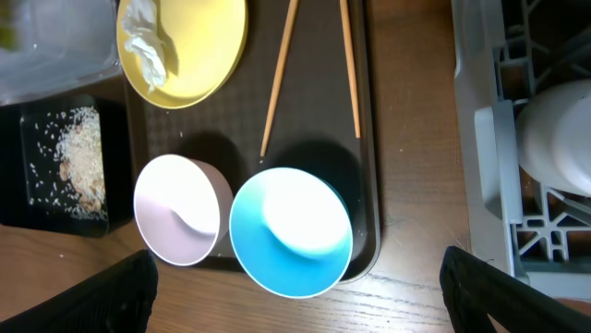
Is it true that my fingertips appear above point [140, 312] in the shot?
Yes
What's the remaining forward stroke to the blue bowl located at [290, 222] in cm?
Approx. 18.7 cm
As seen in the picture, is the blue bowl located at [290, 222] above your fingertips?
Yes
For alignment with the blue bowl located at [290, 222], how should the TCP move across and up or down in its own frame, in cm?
Left 0.4 cm, down 11.2 cm
